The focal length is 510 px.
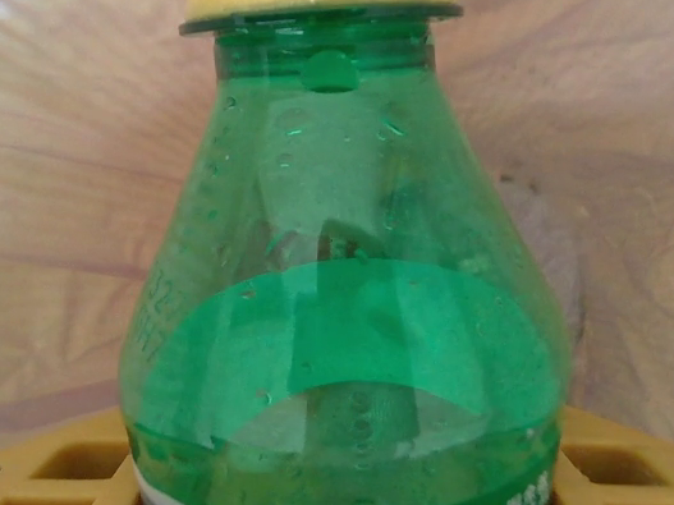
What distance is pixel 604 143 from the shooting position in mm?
193

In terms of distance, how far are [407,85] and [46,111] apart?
9.3 centimetres

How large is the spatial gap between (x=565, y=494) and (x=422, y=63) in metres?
0.056

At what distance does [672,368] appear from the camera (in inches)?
7.78

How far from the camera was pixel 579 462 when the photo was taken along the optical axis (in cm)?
7.0

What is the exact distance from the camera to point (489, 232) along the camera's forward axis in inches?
2.50

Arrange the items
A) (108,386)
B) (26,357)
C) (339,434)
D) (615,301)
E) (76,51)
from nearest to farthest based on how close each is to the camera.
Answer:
(339,434) < (76,51) < (26,357) < (108,386) < (615,301)

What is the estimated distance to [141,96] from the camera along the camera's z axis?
13.5 centimetres

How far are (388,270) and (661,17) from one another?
4.35 inches

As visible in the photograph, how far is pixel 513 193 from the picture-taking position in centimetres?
28.5

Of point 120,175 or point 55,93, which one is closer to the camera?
point 55,93

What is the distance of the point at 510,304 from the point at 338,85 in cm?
3.4

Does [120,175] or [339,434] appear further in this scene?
[120,175]

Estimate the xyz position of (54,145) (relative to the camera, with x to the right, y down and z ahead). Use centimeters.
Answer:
(-6.9, -2.6, 12.2)

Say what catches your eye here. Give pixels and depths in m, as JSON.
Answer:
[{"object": "green yellow-capped plastic bottle", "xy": [348, 311], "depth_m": 0.053}]

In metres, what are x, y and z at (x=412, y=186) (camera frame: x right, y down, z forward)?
(0.009, -0.008, 0.060)

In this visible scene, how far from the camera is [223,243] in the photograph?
0.059m

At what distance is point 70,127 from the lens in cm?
12.3
